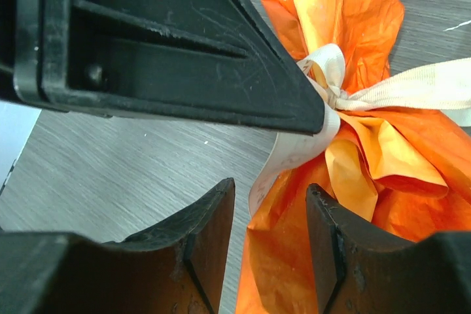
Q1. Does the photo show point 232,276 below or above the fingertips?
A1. In the photo, point 232,276 is below the fingertips.

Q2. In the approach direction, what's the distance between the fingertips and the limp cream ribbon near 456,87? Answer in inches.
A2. Around 1.2 inches forward.

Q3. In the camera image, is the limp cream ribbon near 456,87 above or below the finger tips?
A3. In the camera image, the limp cream ribbon near 456,87 is above the finger tips.

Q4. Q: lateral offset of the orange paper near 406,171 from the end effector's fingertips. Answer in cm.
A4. It's 5.8 centimetres to the right.

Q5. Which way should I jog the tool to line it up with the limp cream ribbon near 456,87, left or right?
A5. For the limp cream ribbon near 456,87, it's right.

